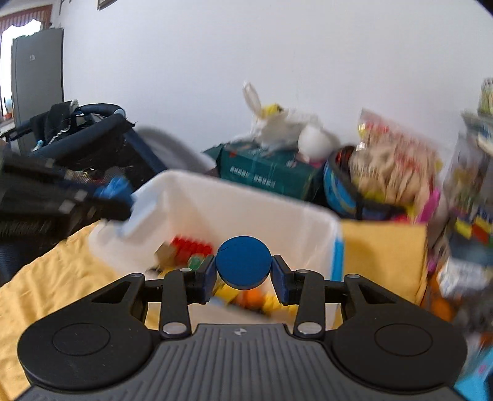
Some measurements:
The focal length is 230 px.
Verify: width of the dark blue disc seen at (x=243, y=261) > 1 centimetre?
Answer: Yes.
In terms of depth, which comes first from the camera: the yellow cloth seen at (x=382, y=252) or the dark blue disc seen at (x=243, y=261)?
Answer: The dark blue disc.
